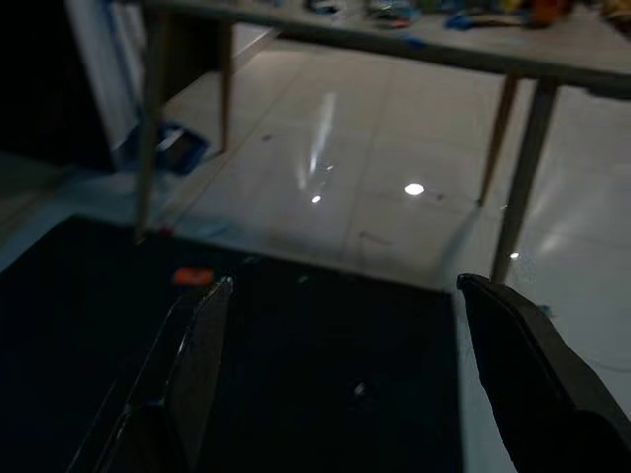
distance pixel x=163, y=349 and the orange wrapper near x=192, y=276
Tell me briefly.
The segment joining pixel x=163, y=349 and the orange wrapper near x=192, y=276 has a length of 1.073 meters.

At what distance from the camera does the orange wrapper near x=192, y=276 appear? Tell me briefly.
The camera is separated from the orange wrapper near x=192, y=276 by 1.102 meters.

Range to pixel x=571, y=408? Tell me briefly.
The camera is separated from pixel x=571, y=408 by 0.065 meters.

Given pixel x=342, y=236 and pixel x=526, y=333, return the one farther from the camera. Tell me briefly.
Between pixel x=342, y=236 and pixel x=526, y=333, the object deeper in the scene is pixel x=342, y=236.

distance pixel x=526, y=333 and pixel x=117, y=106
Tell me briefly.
A string stretched from pixel x=526, y=333 to pixel x=117, y=106 would measure 1.523 meters.

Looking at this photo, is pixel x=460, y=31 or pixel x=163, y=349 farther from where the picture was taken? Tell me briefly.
Depth comparison of pixel x=460, y=31 and pixel x=163, y=349: the farther is pixel x=460, y=31.

